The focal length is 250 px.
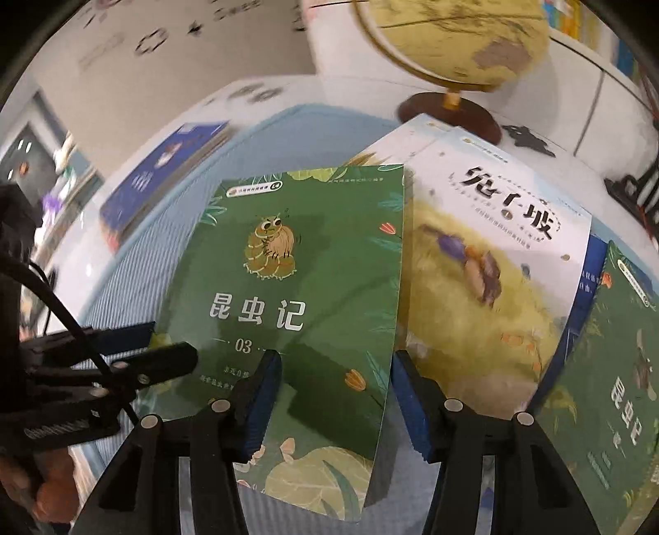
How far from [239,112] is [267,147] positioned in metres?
0.208

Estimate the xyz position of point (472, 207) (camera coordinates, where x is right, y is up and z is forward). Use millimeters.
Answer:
(98, 61, 156)

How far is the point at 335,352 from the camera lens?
123mm

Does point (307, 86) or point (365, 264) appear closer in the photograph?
point (365, 264)

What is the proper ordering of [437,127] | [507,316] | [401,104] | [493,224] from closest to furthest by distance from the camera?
[507,316]
[493,224]
[437,127]
[401,104]

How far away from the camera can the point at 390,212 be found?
15.1 centimetres

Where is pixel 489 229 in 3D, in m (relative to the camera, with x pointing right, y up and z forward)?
(0.106, 0.043, 0.146)

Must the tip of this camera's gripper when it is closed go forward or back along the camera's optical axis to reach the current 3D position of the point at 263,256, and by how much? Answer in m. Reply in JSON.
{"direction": "forward", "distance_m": 0.029}

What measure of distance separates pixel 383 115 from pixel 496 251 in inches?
9.16

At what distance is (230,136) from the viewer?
0.290 m

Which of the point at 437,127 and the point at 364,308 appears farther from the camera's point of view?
the point at 437,127

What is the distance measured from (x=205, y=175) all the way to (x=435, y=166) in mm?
234

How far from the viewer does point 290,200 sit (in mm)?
175

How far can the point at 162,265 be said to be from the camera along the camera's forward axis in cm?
18.7

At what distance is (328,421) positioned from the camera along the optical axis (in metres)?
0.109

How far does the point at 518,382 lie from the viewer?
101mm

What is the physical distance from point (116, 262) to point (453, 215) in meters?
0.328

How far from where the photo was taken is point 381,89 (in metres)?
0.309

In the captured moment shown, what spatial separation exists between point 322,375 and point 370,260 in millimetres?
67

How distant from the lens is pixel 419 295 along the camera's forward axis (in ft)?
0.446

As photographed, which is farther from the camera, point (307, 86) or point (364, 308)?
point (307, 86)

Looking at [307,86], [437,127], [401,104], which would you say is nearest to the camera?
[437,127]

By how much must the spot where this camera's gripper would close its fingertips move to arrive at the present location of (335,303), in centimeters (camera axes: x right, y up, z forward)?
(0.0, 3.1, 0.4)

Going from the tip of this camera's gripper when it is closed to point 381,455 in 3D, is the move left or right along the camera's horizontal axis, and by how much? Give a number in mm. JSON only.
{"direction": "right", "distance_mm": 22}

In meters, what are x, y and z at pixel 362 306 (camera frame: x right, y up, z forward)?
(0.015, -0.007, 0.129)

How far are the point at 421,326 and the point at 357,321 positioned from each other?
34mm

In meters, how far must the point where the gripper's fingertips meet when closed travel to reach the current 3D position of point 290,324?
0.032
